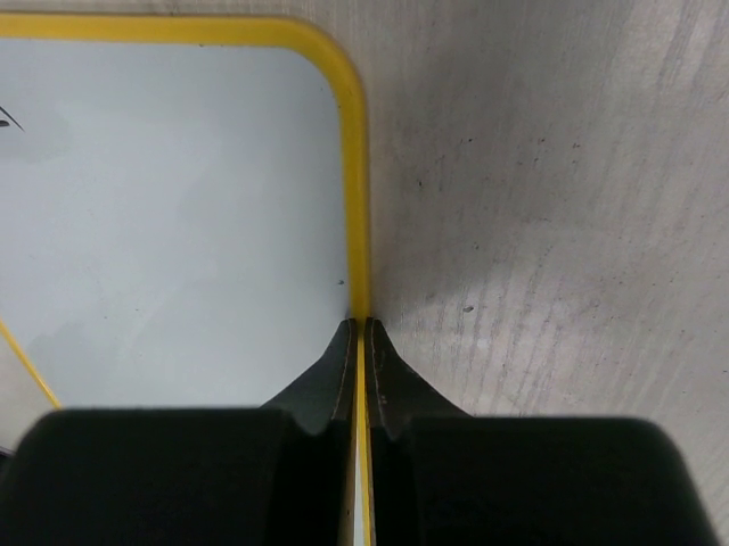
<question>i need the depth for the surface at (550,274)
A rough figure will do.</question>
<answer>~12 centimetres</answer>
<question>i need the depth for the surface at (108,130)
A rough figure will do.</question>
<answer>~14 centimetres</answer>
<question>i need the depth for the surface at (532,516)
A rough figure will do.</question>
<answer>~3 centimetres</answer>
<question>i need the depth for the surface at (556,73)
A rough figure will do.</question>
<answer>~9 centimetres</answer>
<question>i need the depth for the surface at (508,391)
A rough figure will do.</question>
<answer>~15 centimetres</answer>
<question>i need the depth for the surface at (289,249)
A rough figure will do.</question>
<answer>~14 centimetres</answer>
